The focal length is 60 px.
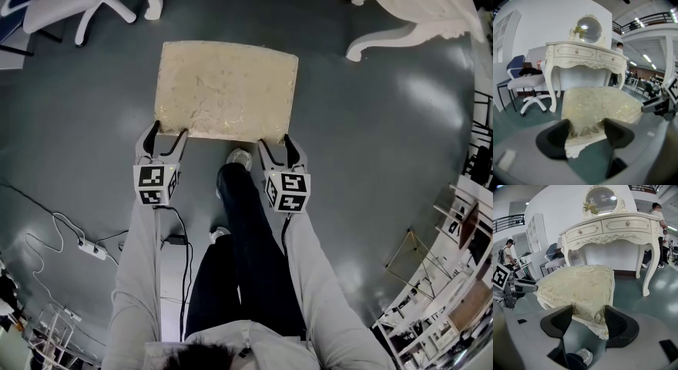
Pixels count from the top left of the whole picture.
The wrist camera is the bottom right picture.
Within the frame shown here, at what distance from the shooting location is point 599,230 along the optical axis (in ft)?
1.286

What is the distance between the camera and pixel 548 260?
988mm

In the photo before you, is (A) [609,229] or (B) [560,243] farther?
(B) [560,243]

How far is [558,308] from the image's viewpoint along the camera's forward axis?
75 millimetres

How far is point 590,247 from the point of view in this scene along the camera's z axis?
35.30 inches

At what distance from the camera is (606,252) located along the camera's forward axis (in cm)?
82.9

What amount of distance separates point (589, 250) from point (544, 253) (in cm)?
120.1

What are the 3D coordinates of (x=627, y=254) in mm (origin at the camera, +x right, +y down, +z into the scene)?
(619, -353, 682)

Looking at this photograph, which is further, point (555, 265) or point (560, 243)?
point (560, 243)

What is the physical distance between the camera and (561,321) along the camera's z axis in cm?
6.2

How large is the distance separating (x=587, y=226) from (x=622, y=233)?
30.0 centimetres

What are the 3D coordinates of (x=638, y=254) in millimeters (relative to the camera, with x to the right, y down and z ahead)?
(755, -335, 601)

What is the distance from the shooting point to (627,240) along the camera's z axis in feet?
1.074

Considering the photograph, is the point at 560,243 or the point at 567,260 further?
the point at 560,243

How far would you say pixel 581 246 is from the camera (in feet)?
1.715

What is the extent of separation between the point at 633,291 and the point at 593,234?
77.8 centimetres

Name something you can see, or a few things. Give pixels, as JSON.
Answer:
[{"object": "stool", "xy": [577, 286]}]

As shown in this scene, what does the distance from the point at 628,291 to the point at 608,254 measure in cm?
62.5
